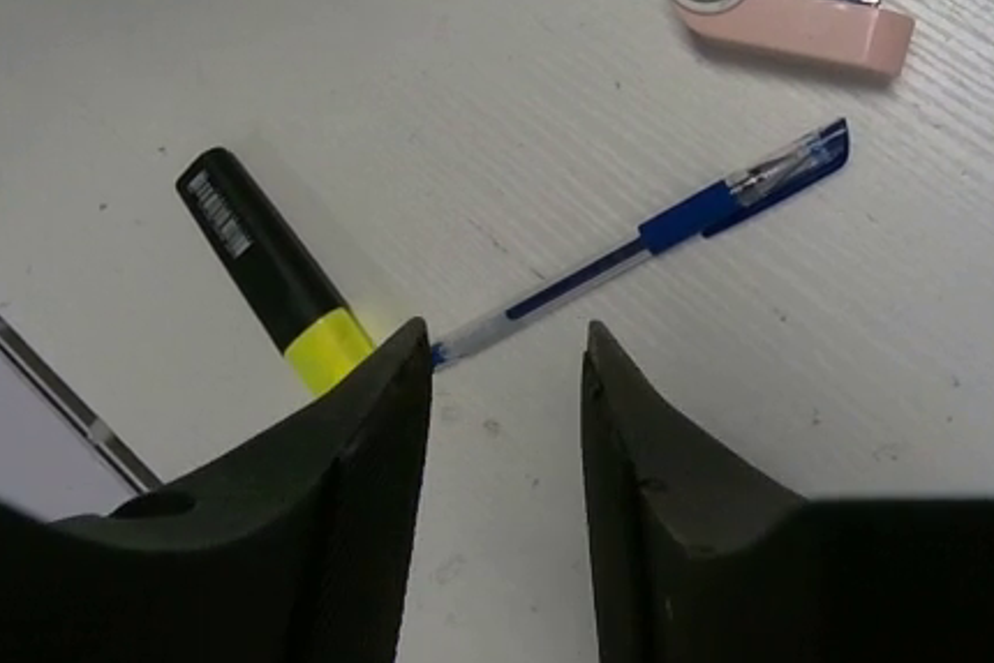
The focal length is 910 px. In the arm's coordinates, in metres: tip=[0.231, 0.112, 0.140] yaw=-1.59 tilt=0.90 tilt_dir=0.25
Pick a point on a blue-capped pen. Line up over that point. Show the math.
Blue-capped pen: pixel (752, 190)
Going straight down, the gripper lands at: (657, 284)
Gap right in the image: about 0.028 m
Gap up in the image: about 0.028 m
Image right, in the arm's axes = (cos(yaw), sin(yaw)) = (cos(-1.59), sin(-1.59)) = (-0.019, -1.000)
Image up, in the arm's axes = (-sin(yaw), cos(yaw)) = (1.000, -0.019)
Move = gap right * image right + gap up * image up = 0.028 * (-0.019, -1.000) + 0.028 * (1.000, -0.019) = (0.027, -0.029) m
New position = tip + move = (0.231, 0.112) + (0.027, -0.029) = (0.258, 0.083) m
Distance to move = sqrt(0.027^2 + (-0.029)^2) = 0.040 m
Lined up before moving (within 0.02 m)? 0.040 >= 0.02, so no
